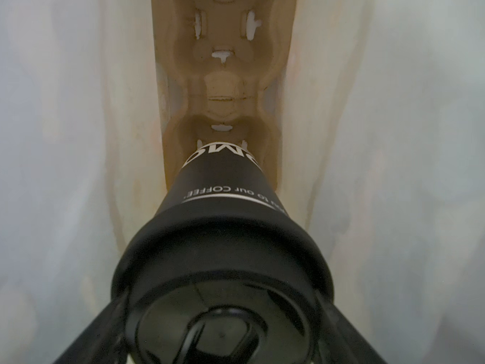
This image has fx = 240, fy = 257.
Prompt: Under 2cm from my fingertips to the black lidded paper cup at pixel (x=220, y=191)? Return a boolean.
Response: False

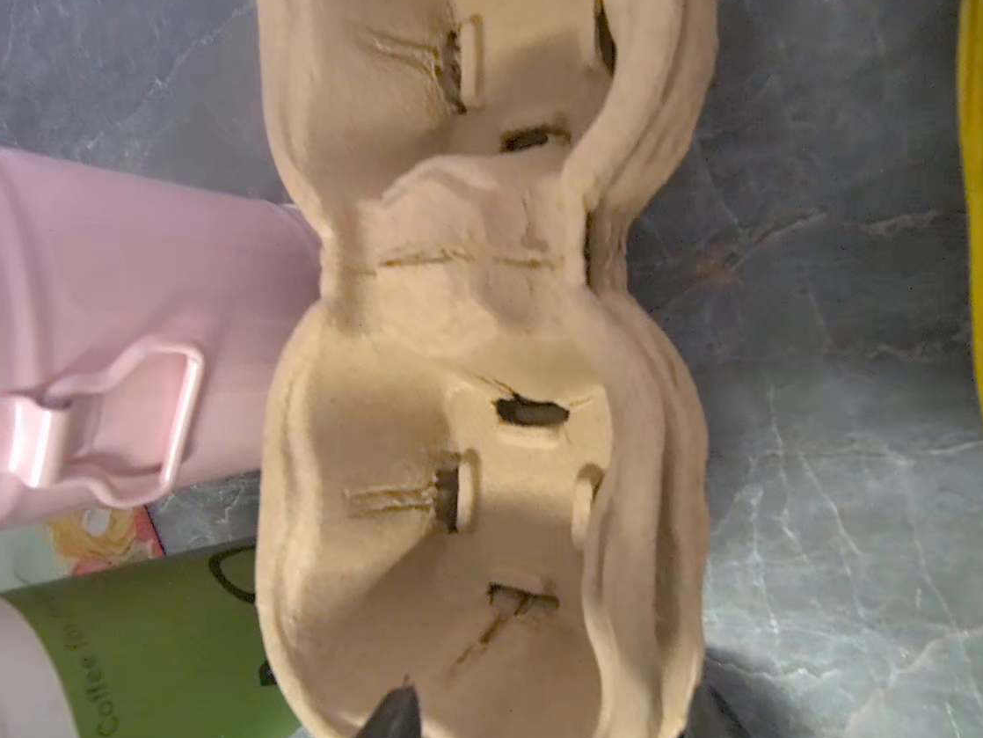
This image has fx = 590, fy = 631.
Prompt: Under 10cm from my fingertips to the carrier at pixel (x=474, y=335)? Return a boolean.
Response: True

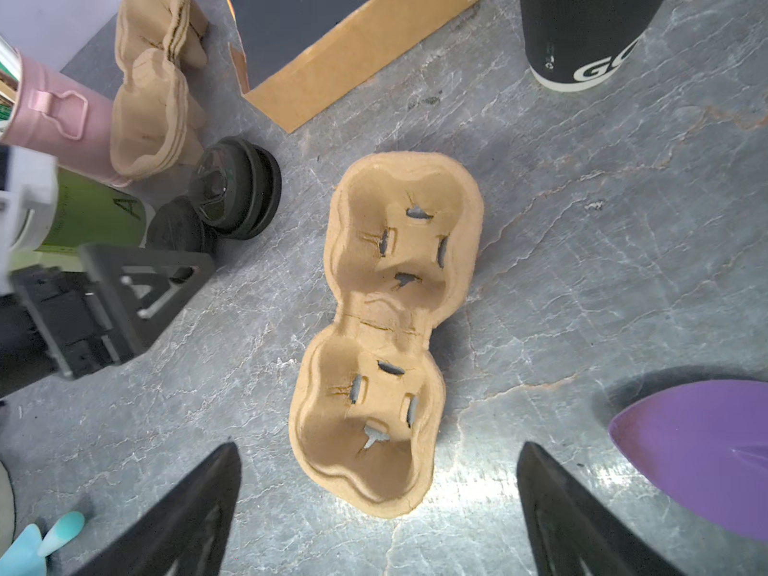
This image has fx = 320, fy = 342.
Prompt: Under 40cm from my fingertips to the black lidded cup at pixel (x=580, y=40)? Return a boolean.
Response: True

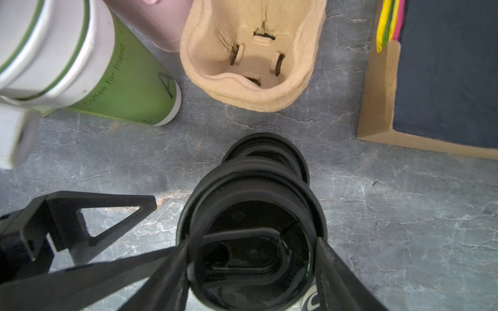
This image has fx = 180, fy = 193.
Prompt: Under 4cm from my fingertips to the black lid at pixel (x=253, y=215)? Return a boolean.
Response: True

